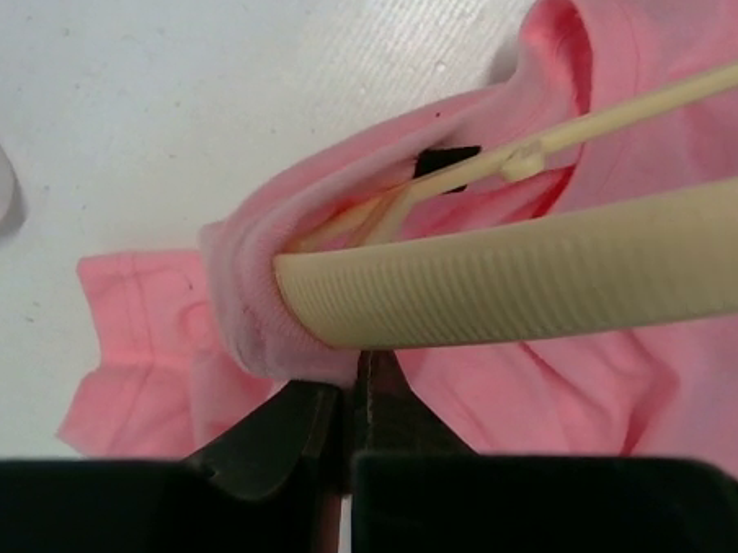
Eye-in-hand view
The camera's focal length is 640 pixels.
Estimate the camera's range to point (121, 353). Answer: roughly 27.3 cm
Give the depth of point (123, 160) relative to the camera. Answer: roughly 26.8 cm
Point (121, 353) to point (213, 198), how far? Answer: roughly 7.7 cm
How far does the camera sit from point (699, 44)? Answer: roughly 21.1 cm
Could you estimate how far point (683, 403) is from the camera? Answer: roughly 25.8 cm
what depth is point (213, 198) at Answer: roughly 27.1 cm
